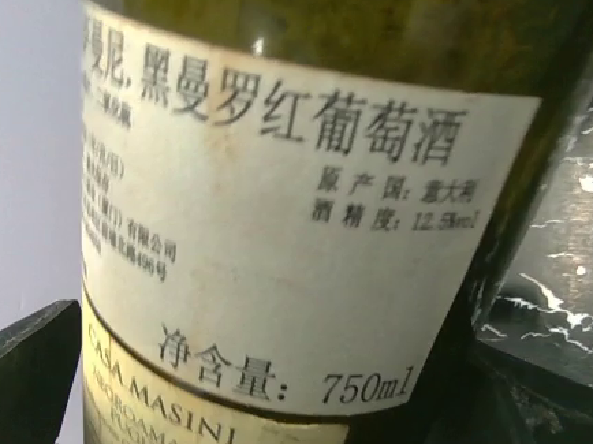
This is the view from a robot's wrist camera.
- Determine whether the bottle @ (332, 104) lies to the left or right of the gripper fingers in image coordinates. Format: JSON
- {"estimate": "right"}
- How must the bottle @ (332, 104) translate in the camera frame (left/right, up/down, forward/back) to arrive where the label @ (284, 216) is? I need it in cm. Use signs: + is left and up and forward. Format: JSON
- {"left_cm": 0.5, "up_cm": -1.2, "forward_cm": 0.6}
